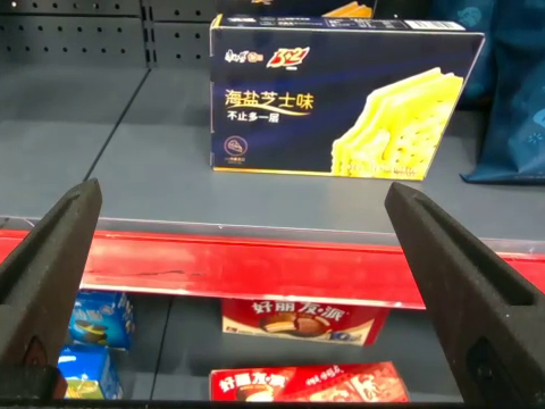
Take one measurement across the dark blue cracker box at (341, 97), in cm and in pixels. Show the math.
True size ≈ 15.8 cm
Opposite edges: (211, 93), (455, 101)
Size in pixels = √((455 − 211)² + (101 − 93)²) = 244 px
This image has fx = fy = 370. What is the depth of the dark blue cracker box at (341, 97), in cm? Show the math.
Depth = focal length × true size ÷ size in pixels = 370 × 15.8 ÷ 244 = 24.0 cm
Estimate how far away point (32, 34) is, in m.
0.454
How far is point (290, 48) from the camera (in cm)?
22.8
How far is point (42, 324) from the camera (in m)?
0.081
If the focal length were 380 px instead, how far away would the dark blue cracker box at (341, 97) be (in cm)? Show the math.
Depth = focal length × true size ÷ size in pixels = 380 × 15.8 ÷ 244 = 24.6 cm
